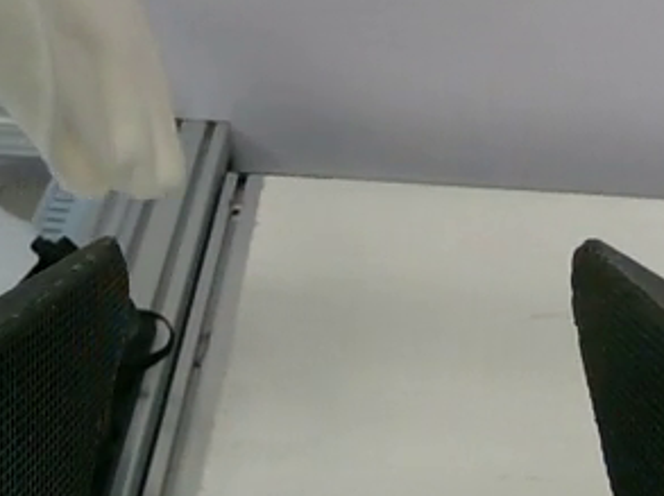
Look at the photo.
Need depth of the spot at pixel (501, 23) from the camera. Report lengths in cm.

65.4 centimeters

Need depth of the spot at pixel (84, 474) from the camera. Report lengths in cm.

13.3 centimeters

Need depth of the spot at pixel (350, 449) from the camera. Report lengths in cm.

55.3 centimeters

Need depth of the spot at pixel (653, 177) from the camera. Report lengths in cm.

74.6 centimeters

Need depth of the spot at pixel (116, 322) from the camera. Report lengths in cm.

14.6 centimeters

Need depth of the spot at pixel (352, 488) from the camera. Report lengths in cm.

53.5 centimeters

